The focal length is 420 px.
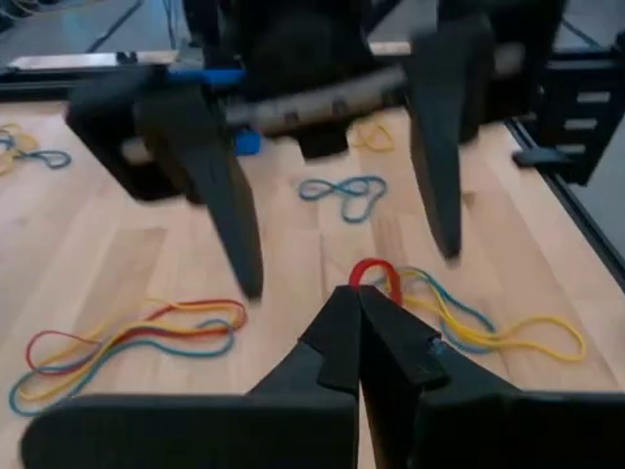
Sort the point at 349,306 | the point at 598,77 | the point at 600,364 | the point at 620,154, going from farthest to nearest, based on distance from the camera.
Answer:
the point at 620,154 → the point at 598,77 → the point at 600,364 → the point at 349,306

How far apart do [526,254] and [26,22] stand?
4.882m

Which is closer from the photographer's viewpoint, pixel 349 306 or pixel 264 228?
pixel 349 306

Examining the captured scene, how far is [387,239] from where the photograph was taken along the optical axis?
0.372m

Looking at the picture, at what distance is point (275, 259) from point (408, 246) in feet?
0.375

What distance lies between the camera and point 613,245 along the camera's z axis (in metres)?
0.356

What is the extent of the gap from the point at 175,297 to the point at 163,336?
0.036 m

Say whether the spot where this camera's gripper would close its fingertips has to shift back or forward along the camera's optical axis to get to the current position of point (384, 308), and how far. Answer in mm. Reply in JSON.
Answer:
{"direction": "back", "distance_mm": 19}

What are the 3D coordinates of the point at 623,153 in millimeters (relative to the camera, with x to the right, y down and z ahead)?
(1360, -356, 1825)

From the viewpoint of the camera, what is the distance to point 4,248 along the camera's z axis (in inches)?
14.91

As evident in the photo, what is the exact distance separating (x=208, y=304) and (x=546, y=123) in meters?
0.564

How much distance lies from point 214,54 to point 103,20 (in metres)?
4.101

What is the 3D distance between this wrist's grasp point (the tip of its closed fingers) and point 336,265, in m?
0.241

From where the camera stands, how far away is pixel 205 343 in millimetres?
299

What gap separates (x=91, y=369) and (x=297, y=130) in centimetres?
22.3

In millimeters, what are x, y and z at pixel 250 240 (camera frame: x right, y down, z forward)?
(-20, 2, 136)

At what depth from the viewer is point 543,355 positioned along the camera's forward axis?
0.283m

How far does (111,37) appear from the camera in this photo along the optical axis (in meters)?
3.442

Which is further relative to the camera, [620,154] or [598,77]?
[620,154]

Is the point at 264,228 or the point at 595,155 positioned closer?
the point at 264,228

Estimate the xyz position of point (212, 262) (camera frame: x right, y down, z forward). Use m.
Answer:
(-0.084, 0.024, 0.358)

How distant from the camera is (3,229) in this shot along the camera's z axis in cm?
39.9

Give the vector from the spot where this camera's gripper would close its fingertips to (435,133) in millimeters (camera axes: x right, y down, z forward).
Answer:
(28, -52, 25)

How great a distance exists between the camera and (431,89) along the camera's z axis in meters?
0.141

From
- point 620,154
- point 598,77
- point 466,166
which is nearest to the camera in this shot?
point 466,166

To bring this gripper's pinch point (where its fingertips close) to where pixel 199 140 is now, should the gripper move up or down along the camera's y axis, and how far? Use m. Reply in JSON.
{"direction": "up", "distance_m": 0.053}

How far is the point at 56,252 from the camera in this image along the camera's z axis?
0.374 metres
